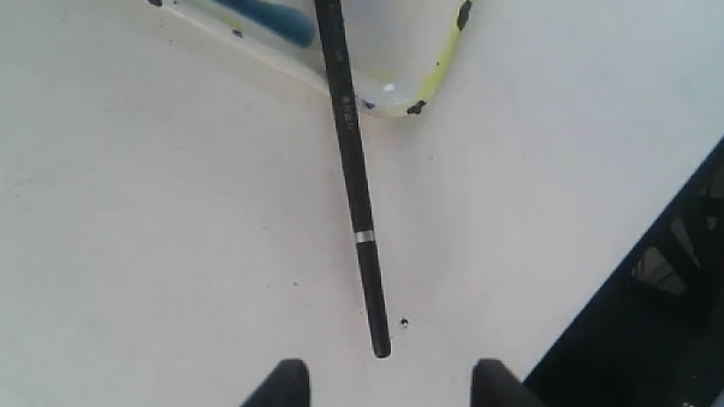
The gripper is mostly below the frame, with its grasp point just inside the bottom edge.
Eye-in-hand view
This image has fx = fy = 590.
- the tray near (404, 24) fingertip range: 22.0cm
